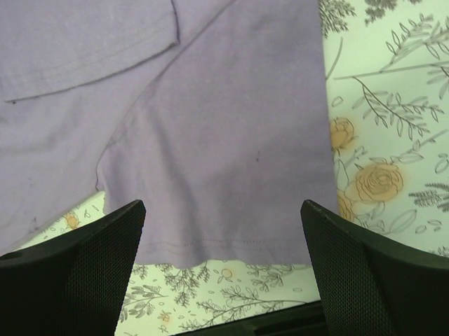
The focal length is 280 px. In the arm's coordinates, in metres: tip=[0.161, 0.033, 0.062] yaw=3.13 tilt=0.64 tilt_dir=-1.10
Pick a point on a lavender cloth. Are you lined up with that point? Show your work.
Lavender cloth: pixel (209, 132)
Spot straight below the gripper: (248, 175)
Offset right in the image ≈ -0.029 m
Offset up in the image ≈ 0.030 m
Image right, in the arm's axes = (cos(yaw), sin(yaw)) = (cos(3.13), sin(3.13)) = (-1.000, 0.012)
Image up, in the arm's axes = (-sin(yaw), cos(yaw)) = (-0.012, -1.000)
Move = offset right × image right + offset up × image up = -0.029 × (-1.000, 0.012) + 0.030 × (-0.012, -1.000) = (0.029, -0.030) m
Goal = tip + move = (0.161, 0.033) + (0.029, -0.030) = (0.190, 0.003) m
Distance to move = √(0.029² + (-0.030)²) = 0.042 m
Lined up (within 0.02 m)? 0.042 ≥ 0.02, so no
